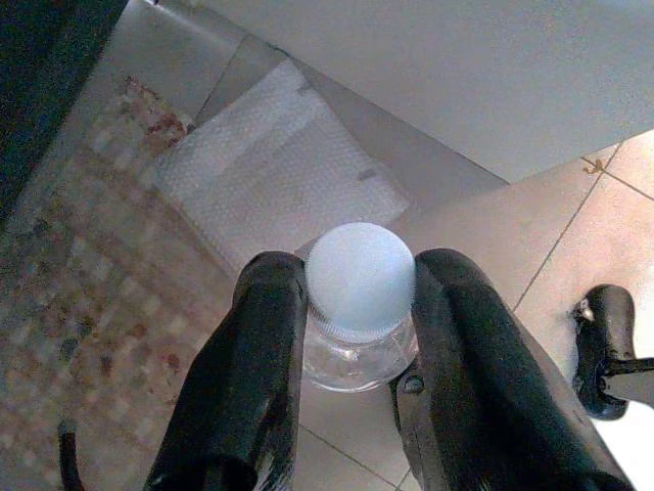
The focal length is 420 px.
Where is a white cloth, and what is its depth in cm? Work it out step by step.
Pixel: (275, 173)
Edges: (208, 246), (346, 131)
Apparent size = √((346 - 208)² + (246 - 131)²) = 180 px
Actual size ≈ 28.0 cm
Distance = focal length · actual size / apparent size = 420 · 28.0 / 180 = 65.3 cm
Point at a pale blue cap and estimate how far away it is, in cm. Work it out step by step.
Pixel: (361, 277)
Edges: (360, 223), (360, 342)
Apparent size = 342 - 223 = 119 px
Actual size ≈ 2.8 cm
Distance = focal length · actual size / apparent size = 420 · 2.8 / 119 = 9.9 cm
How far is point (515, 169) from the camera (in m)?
0.563
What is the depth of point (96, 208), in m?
0.682
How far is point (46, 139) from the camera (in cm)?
67.5
